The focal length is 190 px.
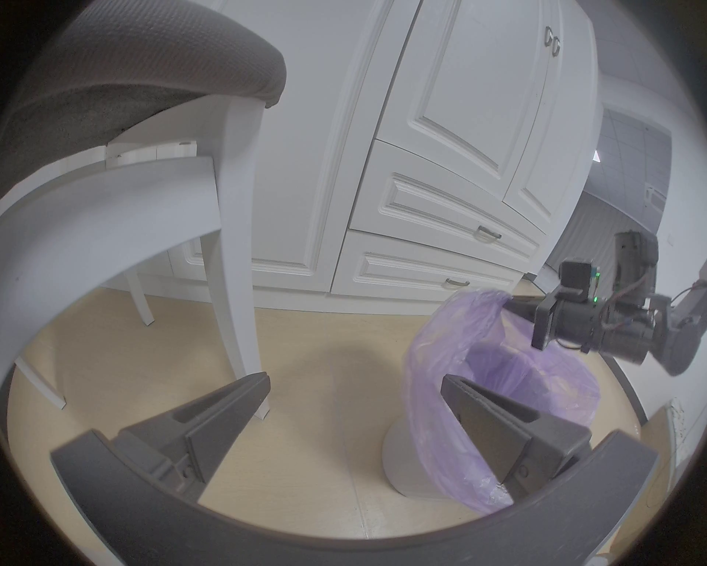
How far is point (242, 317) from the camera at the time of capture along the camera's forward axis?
5.48 inches

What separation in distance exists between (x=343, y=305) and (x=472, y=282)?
449 millimetres

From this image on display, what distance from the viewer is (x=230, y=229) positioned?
97 millimetres

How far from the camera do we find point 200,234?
0.079 m

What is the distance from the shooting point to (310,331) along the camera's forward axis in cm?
48.2

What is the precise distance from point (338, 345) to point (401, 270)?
0.836 feet

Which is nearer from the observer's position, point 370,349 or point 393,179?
point 393,179

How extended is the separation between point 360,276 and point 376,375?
0.246 m

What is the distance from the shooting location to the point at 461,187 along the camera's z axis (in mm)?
374

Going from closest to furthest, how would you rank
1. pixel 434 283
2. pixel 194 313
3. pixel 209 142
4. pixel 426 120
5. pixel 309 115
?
pixel 209 142 < pixel 309 115 < pixel 426 120 < pixel 194 313 < pixel 434 283

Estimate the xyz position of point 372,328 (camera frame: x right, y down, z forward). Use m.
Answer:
(0.055, 0.132, 0.551)

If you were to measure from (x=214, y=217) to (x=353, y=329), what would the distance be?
47.8 cm

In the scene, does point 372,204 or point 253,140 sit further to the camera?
point 372,204

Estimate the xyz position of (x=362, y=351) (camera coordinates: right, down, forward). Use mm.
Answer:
(24, 176, 474)

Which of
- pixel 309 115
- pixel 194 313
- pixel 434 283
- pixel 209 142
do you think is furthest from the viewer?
pixel 434 283

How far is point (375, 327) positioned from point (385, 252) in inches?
9.05

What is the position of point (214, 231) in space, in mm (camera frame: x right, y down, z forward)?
(-79, -29, 92)

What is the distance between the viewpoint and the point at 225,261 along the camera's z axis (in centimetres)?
10.4

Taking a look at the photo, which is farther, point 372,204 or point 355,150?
point 372,204

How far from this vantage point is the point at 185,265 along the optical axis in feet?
1.158

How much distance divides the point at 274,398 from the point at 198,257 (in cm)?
34.5

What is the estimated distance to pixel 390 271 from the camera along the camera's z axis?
49.2 cm

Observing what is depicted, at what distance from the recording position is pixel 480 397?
0.061m
